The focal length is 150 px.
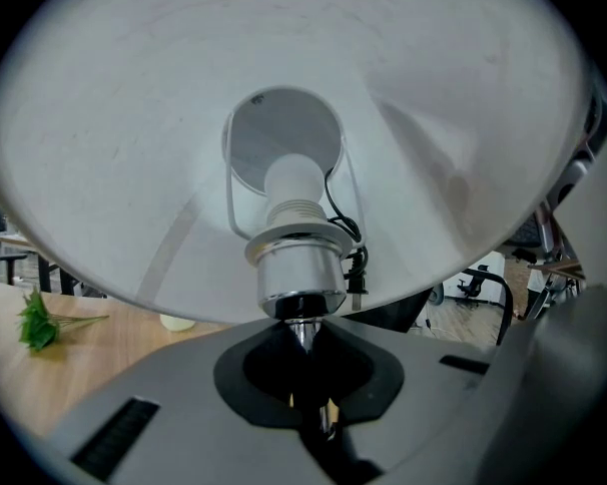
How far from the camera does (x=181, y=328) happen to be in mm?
376

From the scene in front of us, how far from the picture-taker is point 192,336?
367 millimetres

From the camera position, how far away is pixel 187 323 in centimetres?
39.7

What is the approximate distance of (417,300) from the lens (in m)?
0.58

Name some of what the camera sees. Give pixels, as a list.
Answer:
- chrome bulb socket (294, 271)
- shade (114, 165)
